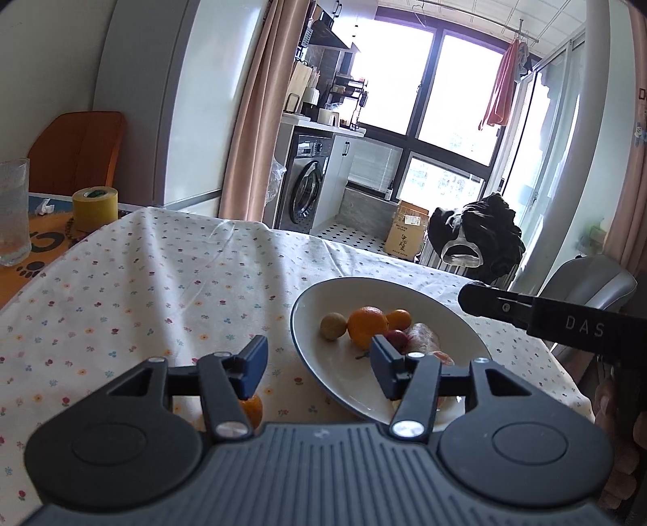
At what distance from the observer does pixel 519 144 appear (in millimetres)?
1681

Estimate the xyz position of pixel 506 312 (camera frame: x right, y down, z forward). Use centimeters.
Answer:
(9.6, 2.2, 13.3)

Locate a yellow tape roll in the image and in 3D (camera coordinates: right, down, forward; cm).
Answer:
(95, 203), at (-32.9, -9.7, 34.2)

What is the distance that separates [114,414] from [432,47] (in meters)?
3.088

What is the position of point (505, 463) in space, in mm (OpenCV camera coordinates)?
(37, 39, 42)

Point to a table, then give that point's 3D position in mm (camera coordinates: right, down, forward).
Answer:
(133, 283), at (-202, 15, 281)

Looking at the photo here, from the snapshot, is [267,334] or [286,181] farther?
[286,181]

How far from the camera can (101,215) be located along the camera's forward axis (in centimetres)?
35.5

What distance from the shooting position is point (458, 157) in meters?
2.388

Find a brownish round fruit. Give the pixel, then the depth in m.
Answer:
(333, 327), 0.277 m

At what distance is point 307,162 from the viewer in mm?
1763

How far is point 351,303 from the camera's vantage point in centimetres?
32.5

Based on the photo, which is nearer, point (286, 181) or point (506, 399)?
point (506, 399)

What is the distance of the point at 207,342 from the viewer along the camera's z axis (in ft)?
0.819

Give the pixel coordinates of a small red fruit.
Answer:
(395, 337)

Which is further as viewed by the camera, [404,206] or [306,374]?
[404,206]

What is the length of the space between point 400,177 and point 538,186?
1565 millimetres

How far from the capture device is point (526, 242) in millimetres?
1192

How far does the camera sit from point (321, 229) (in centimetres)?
255.0

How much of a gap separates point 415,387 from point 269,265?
1.065 ft

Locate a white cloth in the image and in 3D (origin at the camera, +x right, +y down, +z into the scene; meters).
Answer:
(182,275), at (-0.161, 0.007, 0.326)

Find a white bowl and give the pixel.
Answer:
[323,371]

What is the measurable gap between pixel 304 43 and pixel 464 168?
1.801 meters
